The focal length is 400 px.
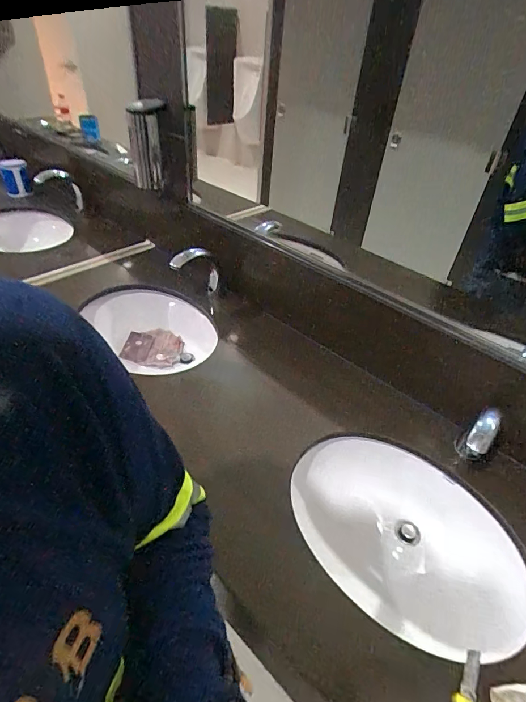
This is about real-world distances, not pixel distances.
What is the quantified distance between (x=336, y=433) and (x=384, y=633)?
14.52 inches

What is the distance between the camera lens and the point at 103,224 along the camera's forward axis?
1.52 meters

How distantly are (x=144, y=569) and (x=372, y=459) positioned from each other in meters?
0.68

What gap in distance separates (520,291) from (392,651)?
4.110 ft

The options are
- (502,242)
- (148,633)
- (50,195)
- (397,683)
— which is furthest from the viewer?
(50,195)

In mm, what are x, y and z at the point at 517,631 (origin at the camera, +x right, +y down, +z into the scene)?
(449, 494, 697)

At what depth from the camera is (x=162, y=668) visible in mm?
289

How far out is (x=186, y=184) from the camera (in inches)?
45.58

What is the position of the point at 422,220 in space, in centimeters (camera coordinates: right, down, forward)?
(44.7, -36.5, 110.9)

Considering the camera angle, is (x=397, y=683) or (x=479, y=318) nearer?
(x=397, y=683)

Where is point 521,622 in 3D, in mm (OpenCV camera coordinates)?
(459, 481, 702)

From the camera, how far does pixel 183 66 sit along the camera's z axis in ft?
3.15

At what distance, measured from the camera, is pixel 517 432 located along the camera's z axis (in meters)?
0.79

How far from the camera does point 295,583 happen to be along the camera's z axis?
0.63 meters

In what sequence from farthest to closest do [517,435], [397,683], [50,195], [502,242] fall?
[50,195] → [502,242] → [517,435] → [397,683]

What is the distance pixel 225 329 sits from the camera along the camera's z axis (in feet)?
4.14

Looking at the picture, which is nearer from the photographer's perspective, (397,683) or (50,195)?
(397,683)

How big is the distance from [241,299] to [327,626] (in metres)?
0.86

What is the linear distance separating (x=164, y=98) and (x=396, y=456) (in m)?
1.06

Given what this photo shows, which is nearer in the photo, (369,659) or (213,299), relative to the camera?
(369,659)

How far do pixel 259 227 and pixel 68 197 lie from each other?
0.80 metres

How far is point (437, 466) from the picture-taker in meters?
0.84

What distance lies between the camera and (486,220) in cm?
119.6
